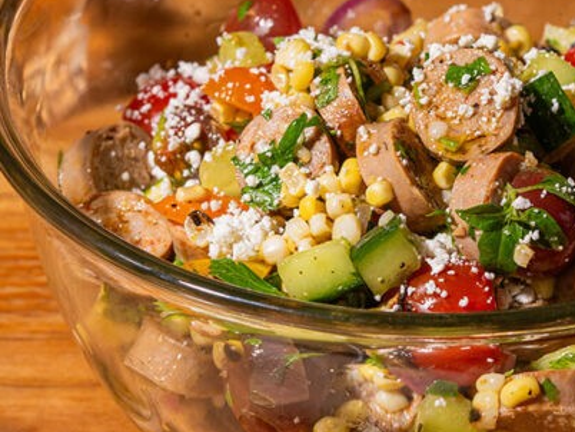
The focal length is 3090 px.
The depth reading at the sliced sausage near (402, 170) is 77.5 cm.
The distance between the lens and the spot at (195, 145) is 82.5 cm.
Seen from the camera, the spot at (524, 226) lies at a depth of 75.4 cm.
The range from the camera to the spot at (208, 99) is 83.3 cm.
